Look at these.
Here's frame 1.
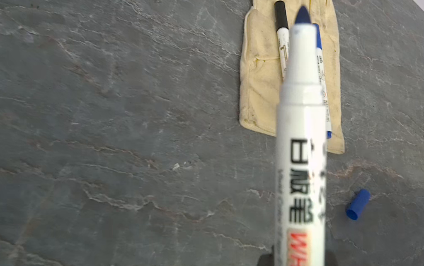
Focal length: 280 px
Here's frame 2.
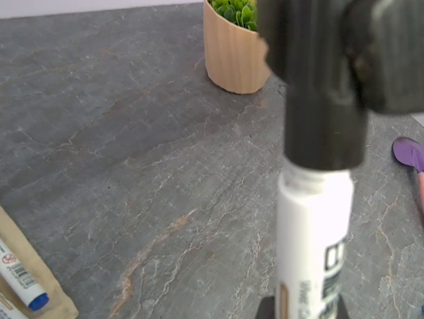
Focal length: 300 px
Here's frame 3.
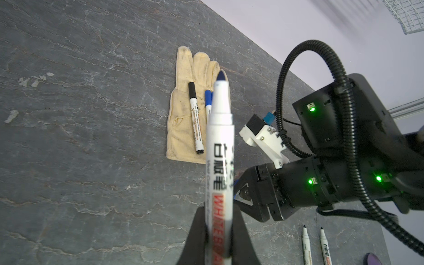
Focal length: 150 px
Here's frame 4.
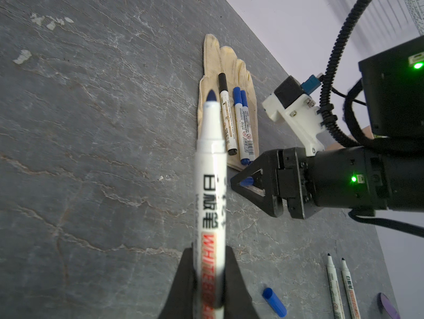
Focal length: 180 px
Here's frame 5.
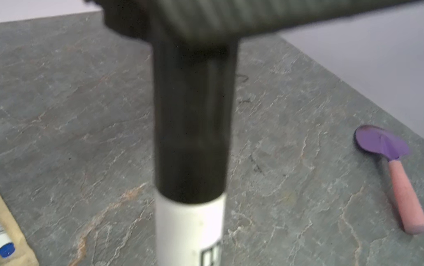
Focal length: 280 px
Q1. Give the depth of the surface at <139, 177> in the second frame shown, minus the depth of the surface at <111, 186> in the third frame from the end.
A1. 18.1 cm

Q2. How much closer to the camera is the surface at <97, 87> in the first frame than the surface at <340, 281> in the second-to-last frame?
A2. 14.1 cm

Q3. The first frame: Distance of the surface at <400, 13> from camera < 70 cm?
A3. yes

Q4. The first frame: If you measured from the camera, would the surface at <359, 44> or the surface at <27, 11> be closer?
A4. the surface at <27, 11>

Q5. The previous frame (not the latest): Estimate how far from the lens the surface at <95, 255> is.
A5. approx. 14.2 cm

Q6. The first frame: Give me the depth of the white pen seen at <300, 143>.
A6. approx. 6.3 cm

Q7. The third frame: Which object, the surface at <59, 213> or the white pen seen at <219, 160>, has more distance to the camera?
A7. the surface at <59, 213>

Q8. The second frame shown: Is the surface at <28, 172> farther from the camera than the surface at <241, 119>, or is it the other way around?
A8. the surface at <241, 119>

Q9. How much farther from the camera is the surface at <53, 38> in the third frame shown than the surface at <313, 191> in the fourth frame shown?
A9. 5.5 cm

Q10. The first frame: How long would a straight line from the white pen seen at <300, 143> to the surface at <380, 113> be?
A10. approx. 35.7 cm

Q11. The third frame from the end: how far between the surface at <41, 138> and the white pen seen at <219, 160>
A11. approx. 25.7 cm

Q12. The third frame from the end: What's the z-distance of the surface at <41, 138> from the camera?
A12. approx. 19.9 cm

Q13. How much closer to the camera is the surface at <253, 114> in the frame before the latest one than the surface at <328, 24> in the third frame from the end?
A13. 10.3 cm

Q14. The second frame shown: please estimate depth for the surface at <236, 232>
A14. approx. 36.6 cm

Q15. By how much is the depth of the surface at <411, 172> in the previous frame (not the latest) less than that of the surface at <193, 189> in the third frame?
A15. 12.6 cm

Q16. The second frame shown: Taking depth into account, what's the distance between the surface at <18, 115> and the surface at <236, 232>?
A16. approx. 29.1 cm

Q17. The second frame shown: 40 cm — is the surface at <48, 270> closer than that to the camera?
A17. yes

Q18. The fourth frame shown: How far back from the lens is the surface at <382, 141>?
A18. approx. 15.2 cm

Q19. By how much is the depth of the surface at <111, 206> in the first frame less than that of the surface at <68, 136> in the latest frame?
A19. 12.4 cm

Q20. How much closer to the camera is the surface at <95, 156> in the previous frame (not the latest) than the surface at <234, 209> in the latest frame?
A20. 17.6 cm

